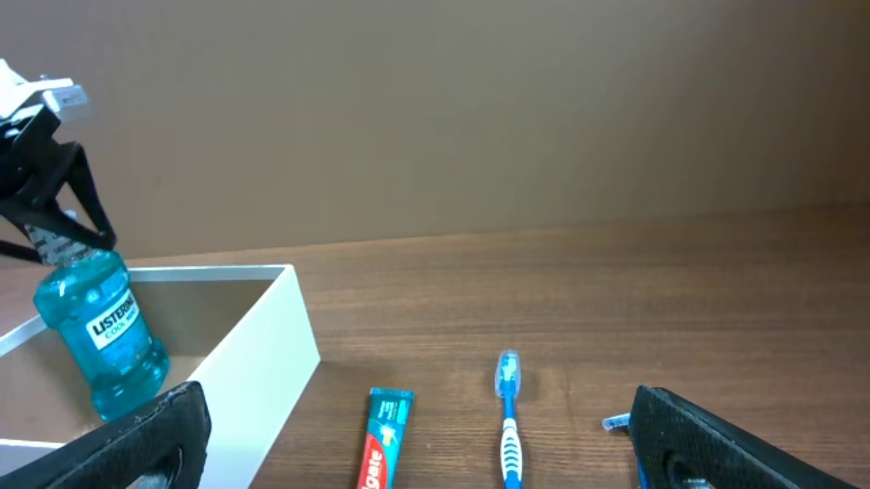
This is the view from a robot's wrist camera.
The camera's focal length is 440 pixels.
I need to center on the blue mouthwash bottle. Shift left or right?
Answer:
Left.
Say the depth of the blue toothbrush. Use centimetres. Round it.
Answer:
About 34 centimetres.
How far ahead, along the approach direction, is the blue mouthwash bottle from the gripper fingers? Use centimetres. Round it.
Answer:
About 20 centimetres.
